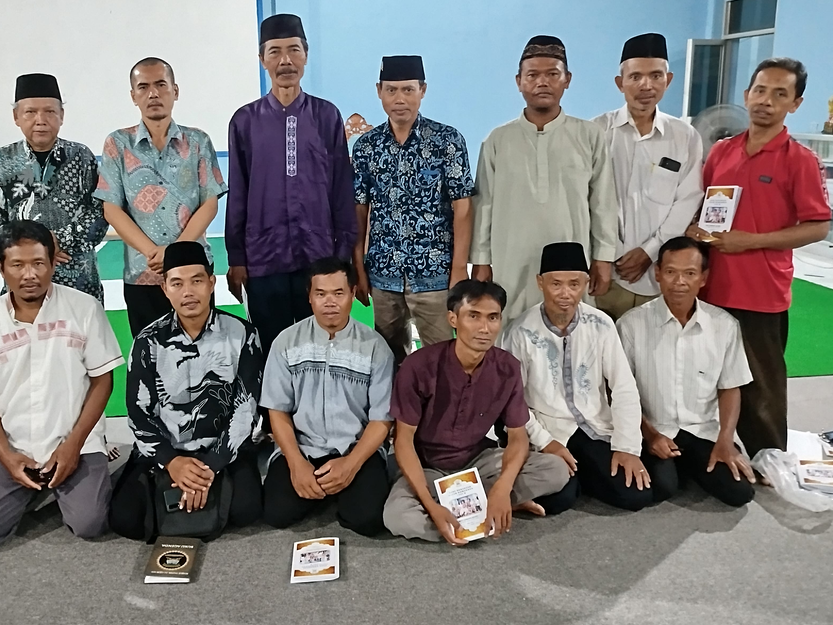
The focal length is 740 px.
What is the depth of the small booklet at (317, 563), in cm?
238.5
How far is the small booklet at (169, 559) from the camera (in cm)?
240.7
